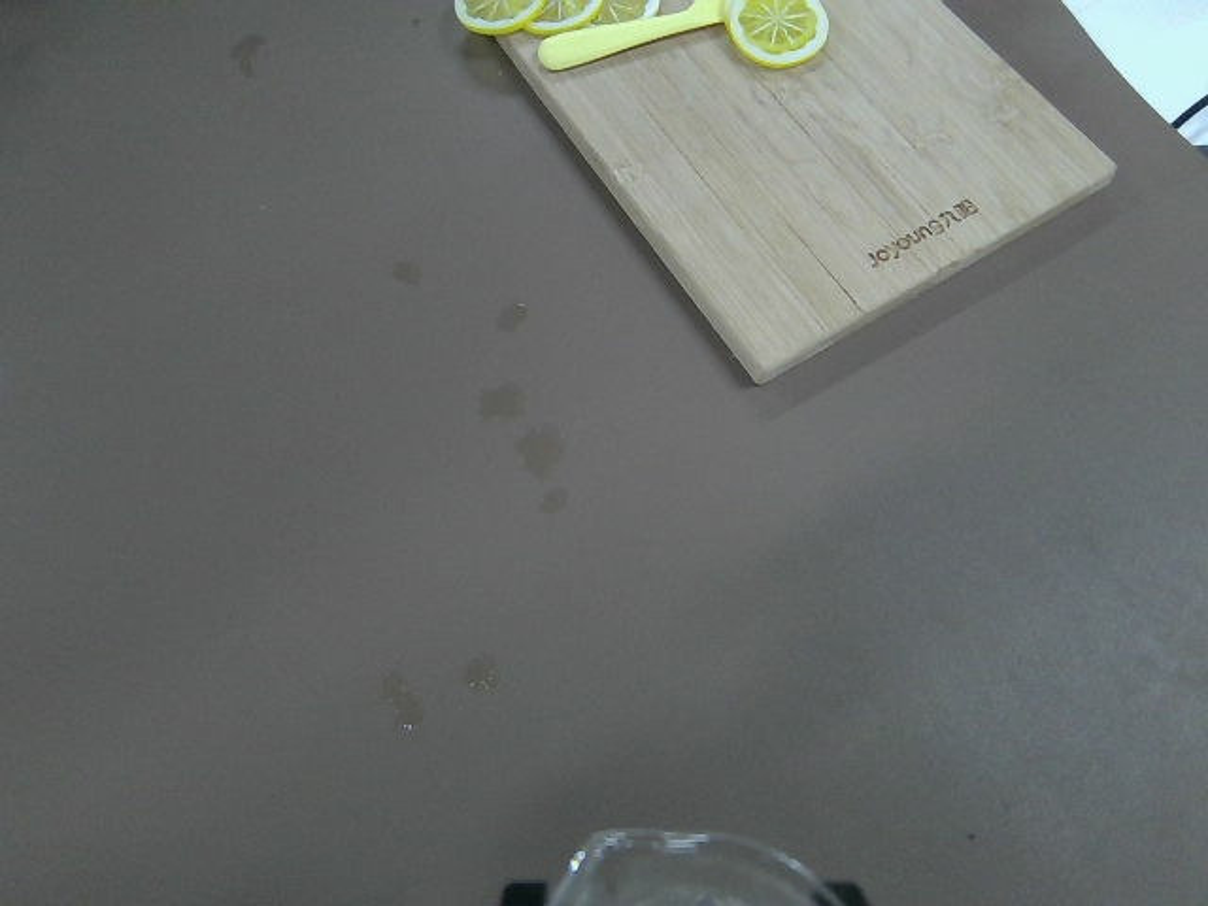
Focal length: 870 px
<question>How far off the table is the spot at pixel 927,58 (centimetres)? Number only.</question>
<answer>1.8</answer>
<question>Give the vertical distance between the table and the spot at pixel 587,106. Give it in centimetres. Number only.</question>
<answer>1.7</answer>
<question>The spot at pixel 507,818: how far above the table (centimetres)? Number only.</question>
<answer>0.0</answer>
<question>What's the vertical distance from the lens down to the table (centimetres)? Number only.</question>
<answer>41.0</answer>
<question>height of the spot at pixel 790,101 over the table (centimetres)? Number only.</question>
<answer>1.7</answer>
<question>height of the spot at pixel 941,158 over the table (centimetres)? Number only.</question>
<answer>1.7</answer>
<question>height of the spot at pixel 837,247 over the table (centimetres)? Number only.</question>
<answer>1.7</answer>
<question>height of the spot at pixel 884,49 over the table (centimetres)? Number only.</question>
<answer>1.7</answer>
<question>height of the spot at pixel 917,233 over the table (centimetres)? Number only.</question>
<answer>1.7</answer>
